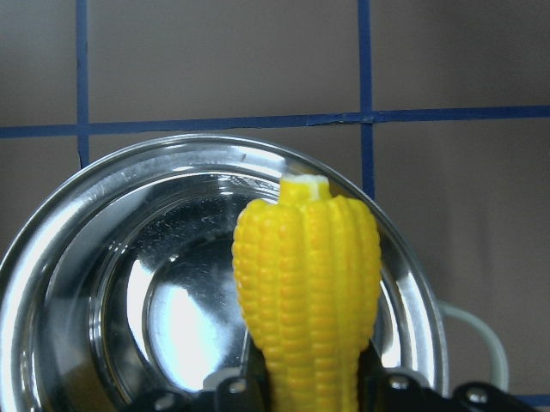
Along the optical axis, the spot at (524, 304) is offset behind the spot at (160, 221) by 50 mm.
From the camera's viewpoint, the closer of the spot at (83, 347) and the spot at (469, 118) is the spot at (83, 347).
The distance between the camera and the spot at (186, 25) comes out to 337 mm.
